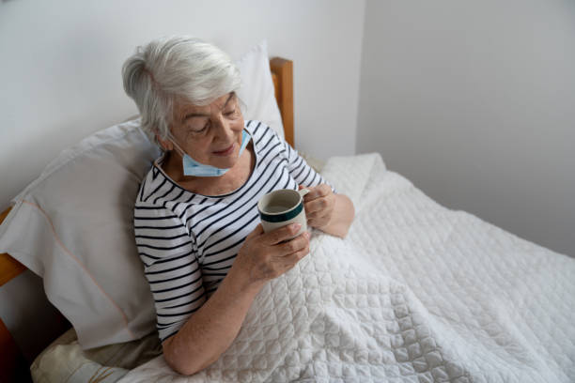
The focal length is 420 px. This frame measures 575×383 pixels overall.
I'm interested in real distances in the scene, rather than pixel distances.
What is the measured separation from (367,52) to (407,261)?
1.32 metres

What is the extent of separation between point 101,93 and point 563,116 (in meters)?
1.72

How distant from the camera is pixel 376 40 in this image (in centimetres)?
215

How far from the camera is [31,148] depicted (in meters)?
1.08

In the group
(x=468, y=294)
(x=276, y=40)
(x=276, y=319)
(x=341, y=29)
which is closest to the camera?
(x=276, y=319)

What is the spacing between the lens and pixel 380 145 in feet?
7.95

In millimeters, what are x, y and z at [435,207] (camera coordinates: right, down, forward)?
(535, 59, 1509)

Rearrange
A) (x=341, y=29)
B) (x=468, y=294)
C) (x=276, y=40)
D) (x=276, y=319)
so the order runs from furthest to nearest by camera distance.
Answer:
(x=341, y=29) → (x=276, y=40) → (x=468, y=294) → (x=276, y=319)

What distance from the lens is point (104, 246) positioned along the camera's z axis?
1.03 metres

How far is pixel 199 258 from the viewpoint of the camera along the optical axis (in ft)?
3.53

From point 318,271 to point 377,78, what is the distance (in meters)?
1.49

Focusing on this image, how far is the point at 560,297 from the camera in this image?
1.17m

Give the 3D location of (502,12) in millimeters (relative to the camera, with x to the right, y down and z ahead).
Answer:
(867, -722, 1685)

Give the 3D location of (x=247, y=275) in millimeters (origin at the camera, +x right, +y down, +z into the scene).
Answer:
(-88, 185, 917)

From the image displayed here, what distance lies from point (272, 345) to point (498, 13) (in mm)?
1578

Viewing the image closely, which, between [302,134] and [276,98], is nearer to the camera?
[276,98]

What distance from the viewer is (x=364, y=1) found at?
209 cm

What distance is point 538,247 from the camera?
1336mm

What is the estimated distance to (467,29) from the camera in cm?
181

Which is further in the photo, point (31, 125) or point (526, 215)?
point (526, 215)

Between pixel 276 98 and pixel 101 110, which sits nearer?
pixel 101 110

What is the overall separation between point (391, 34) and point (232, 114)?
137cm

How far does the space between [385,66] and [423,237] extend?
1.14m
